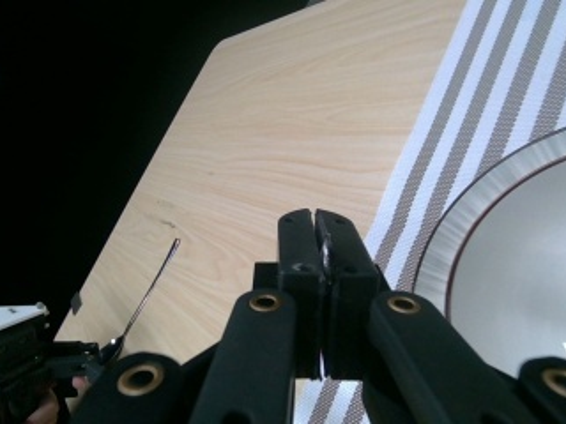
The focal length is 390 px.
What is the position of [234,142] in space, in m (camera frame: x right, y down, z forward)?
(-0.062, -0.089, 0.487)

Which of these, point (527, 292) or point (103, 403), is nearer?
point (103, 403)

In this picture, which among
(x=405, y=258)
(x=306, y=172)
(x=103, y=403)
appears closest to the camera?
(x=103, y=403)

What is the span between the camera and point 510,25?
0.279 m

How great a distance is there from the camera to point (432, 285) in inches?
8.05

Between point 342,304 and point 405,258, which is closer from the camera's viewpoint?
point 342,304

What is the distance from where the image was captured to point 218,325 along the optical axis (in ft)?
1.144

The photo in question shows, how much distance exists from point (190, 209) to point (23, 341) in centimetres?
22.3

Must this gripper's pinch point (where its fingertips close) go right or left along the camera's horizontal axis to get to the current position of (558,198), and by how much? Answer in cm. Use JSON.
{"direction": "right", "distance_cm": 9.8}

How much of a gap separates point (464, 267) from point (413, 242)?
10.4cm

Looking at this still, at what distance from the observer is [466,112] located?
27.2cm

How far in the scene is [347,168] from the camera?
327 mm

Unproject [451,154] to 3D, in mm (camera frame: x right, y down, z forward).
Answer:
(115, -39, 264)

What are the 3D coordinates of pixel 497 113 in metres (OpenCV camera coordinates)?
(0.141, -0.065, 0.255)

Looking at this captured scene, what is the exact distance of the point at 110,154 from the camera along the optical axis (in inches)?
45.82

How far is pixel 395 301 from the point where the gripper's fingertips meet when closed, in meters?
0.044

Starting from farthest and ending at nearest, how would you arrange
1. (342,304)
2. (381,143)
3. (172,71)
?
(172,71) → (381,143) → (342,304)

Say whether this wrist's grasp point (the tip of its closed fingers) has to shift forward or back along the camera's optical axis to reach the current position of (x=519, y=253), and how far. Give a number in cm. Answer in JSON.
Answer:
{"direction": "forward", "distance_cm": 4.3}

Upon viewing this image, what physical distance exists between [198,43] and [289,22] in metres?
0.839

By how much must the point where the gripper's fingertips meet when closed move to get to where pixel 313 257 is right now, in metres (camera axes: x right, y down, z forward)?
(0.001, 0.003, -0.028)

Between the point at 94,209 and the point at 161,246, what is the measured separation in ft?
2.583

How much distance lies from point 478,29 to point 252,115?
26.8cm

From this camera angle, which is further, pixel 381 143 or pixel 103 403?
pixel 381 143

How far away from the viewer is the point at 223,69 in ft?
2.058

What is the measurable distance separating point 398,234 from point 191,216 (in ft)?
0.936

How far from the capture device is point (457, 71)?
0.293m

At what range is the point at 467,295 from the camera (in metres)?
0.150
